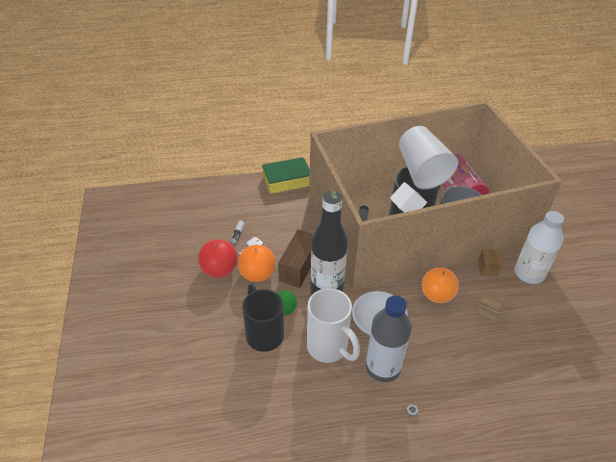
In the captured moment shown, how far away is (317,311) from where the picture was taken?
94.7cm

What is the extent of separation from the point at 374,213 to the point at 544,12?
8.738ft

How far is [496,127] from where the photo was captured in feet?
3.806

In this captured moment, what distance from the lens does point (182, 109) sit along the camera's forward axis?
2.557m

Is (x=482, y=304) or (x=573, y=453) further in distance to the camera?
(x=482, y=304)

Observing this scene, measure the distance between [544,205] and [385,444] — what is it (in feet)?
1.694

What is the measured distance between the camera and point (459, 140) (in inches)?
48.39

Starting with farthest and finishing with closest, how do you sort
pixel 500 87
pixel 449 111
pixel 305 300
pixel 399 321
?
pixel 500 87 > pixel 449 111 > pixel 305 300 > pixel 399 321

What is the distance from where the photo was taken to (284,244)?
3.705ft

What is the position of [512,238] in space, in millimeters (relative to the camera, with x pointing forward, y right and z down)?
(1093, 386, 14)

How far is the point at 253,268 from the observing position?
3.349ft

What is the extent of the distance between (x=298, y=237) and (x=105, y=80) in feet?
6.613

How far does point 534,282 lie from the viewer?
42.04 inches

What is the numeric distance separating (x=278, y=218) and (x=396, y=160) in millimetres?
276

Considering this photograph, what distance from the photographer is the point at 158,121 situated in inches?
98.05

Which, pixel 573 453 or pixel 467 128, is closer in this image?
pixel 573 453

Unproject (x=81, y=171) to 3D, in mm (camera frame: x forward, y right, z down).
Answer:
(2256, -884, -231)
